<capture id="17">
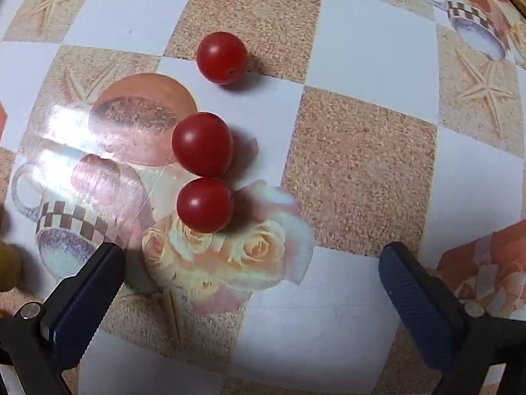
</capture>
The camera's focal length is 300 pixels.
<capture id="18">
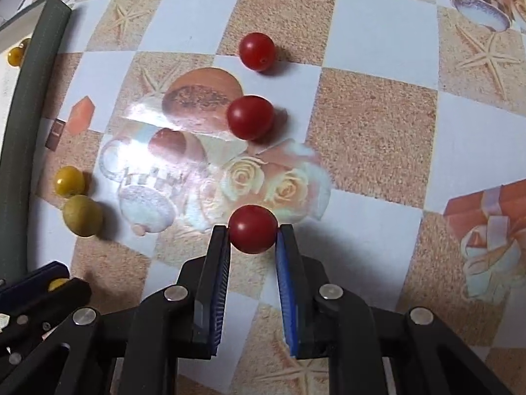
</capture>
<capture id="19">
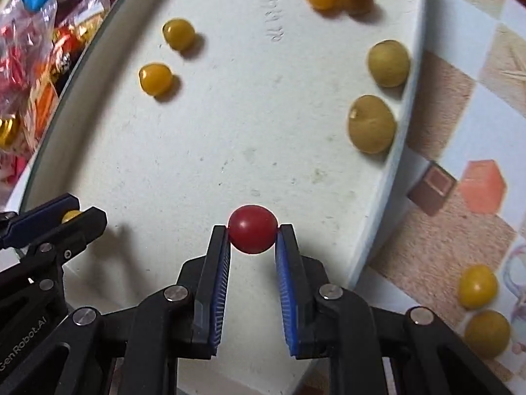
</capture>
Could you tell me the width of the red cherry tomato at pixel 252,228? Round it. From the image, the width of the red cherry tomato at pixel 252,228 is estimated at 2 centimeters.
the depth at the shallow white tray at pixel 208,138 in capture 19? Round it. The range from the camera to the shallow white tray at pixel 208,138 in capture 19 is 18 centimeters.
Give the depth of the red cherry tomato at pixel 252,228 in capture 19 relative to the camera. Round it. Seen from the camera, the red cherry tomato at pixel 252,228 in capture 19 lies at a depth of 12 centimeters.
